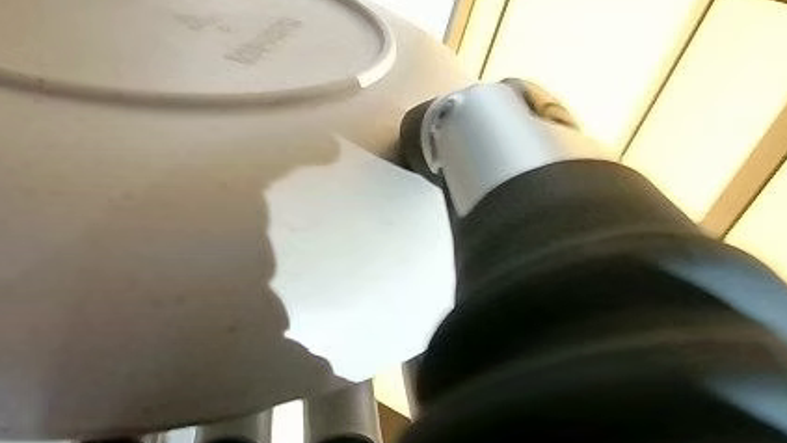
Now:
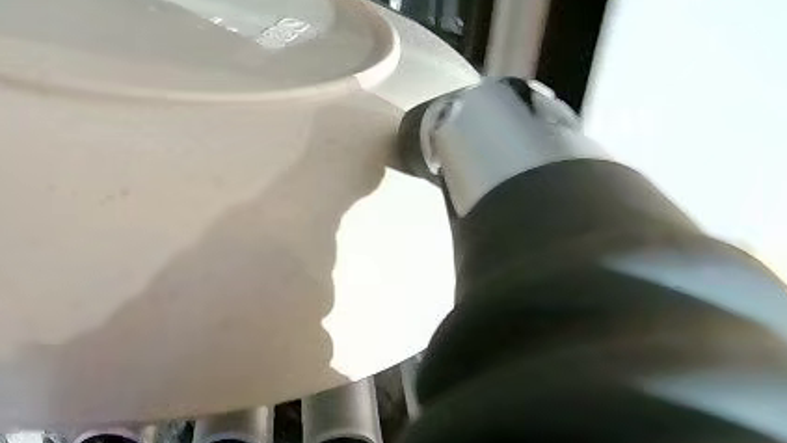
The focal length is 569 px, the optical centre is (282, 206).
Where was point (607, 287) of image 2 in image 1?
on the gripper
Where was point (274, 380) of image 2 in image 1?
moved
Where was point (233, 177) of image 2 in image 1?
moved
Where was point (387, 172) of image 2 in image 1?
moved
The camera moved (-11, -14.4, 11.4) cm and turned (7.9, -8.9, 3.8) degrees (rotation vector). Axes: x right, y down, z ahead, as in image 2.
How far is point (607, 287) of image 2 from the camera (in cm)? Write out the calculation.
In image 1: it moves with the camera, so can't triangulate
Depth by eye: about 5.0 cm
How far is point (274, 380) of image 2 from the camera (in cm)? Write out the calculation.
In image 1: it moved, so can't triangulate
Depth by eye: about 9.8 cm
